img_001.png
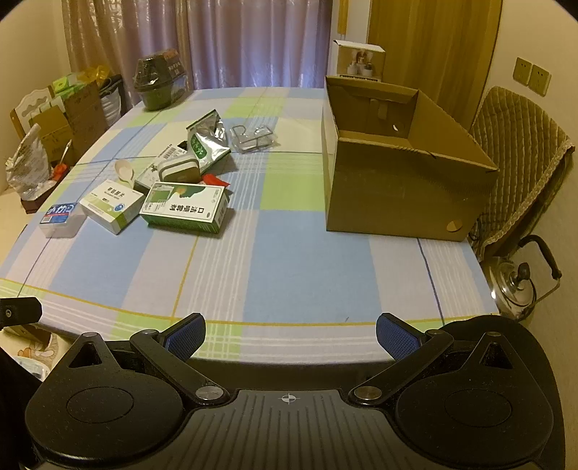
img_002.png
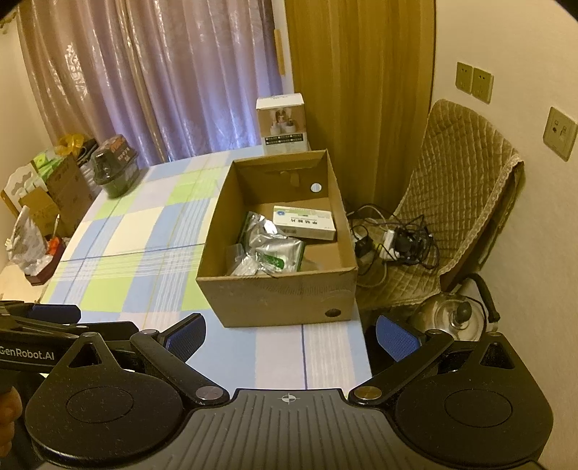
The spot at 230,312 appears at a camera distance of 0.398 meters.
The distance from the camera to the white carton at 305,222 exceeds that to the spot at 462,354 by 0.451 meters.
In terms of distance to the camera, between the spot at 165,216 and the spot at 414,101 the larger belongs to the spot at 414,101.
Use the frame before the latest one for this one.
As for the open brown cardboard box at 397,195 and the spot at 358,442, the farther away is the open brown cardboard box at 397,195.
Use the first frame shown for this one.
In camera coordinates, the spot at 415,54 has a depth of 0.649 meters.
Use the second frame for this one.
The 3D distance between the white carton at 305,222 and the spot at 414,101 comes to 0.687 meters.
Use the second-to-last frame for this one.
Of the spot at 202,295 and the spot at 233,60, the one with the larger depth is the spot at 233,60.
